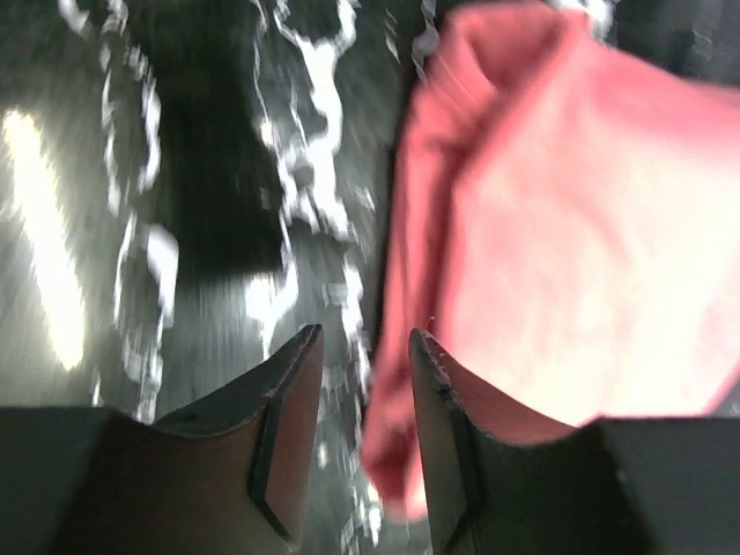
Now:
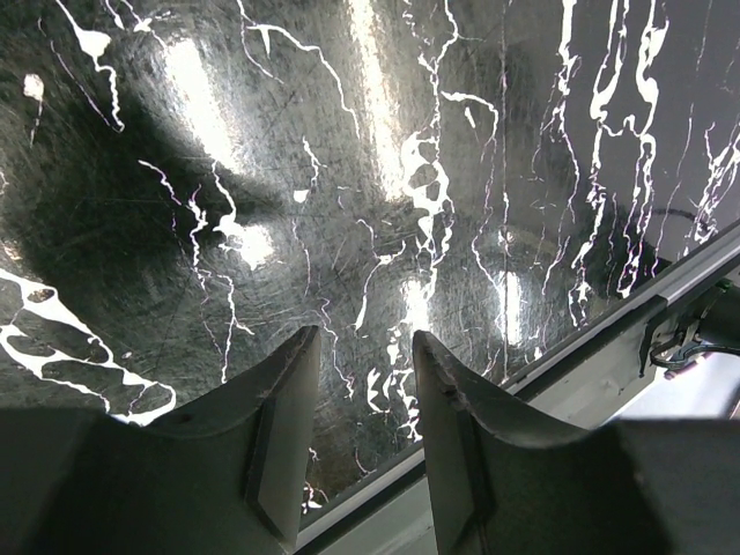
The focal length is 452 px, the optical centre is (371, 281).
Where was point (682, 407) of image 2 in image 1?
out of view
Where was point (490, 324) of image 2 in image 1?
out of view
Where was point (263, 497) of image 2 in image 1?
on the gripper
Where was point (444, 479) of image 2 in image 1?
on the gripper
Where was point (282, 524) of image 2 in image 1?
on the gripper
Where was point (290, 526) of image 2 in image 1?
on the gripper
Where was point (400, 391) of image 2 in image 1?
out of view
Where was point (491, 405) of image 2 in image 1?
on the gripper
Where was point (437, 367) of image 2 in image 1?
on the gripper
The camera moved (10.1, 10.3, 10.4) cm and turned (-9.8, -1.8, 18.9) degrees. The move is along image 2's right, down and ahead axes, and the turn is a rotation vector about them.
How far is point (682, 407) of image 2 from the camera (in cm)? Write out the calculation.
In image 1: out of view, so can't triangulate
Depth ≈ 60.8 cm
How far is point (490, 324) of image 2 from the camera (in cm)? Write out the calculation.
In image 1: out of view, so can't triangulate
Depth ≈ 29.2 cm
